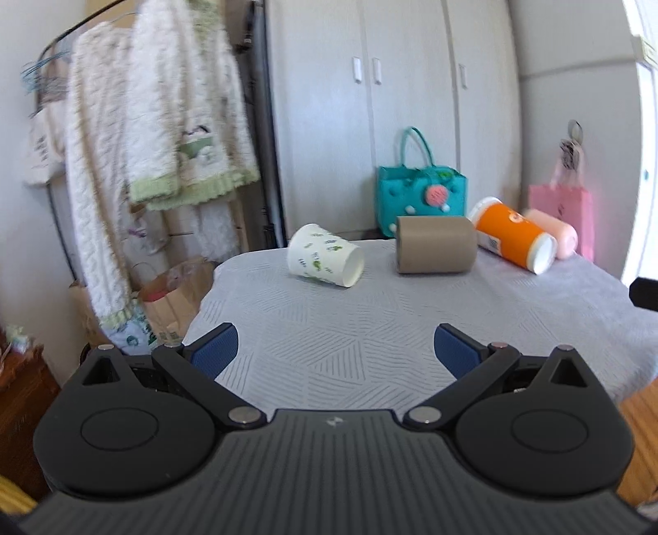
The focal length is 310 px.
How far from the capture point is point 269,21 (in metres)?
0.806

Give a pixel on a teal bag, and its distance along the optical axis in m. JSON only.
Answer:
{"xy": [420, 198], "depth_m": 0.919}

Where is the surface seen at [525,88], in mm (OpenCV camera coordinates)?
(846, -727, 996)

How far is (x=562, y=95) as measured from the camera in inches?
31.18

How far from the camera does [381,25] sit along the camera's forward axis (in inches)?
34.38

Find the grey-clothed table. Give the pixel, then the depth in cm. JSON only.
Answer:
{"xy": [370, 338], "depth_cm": 28.2}

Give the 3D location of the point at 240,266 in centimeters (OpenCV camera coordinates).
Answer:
(-13.6, 1.7, 44.5)

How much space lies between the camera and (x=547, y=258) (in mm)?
363

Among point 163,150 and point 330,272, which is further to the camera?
point 163,150

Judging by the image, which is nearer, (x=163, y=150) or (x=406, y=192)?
(x=163, y=150)

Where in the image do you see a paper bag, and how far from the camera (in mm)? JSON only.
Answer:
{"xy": [177, 296], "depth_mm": 900}

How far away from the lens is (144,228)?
107.6cm

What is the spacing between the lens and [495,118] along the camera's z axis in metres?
1.050

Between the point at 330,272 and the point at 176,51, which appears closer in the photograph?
the point at 330,272

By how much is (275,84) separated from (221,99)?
0.204 meters

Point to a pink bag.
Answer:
(564, 218)

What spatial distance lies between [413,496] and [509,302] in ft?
1.102

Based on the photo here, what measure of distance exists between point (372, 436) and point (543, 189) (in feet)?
3.966

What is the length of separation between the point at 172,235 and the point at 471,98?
1.353m

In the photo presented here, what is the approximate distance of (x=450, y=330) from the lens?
4.91 inches

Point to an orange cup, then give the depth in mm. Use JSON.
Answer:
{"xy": [512, 240], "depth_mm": 384}

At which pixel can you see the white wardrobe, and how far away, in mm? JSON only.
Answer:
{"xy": [391, 103], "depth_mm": 990}

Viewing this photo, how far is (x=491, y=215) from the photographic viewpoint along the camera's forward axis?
0.423 m
